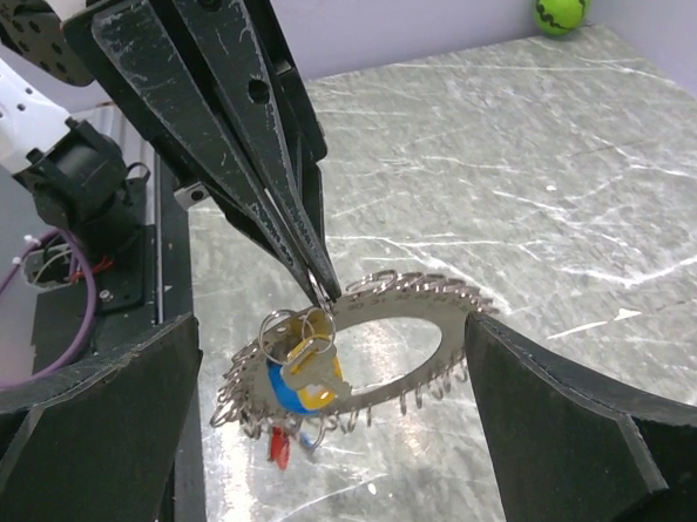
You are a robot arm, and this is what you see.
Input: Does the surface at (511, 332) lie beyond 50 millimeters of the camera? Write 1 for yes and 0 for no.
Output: 1
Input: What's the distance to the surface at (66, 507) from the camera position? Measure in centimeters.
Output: About 7.9 centimeters.
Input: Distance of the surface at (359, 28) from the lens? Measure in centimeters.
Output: Around 71.8 centimeters.
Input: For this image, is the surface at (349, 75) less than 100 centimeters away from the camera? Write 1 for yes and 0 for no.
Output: 1
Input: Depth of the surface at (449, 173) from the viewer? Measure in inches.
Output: I'd say 22.9 inches.
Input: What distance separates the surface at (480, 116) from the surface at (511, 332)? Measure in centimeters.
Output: I'd say 58.5 centimeters.
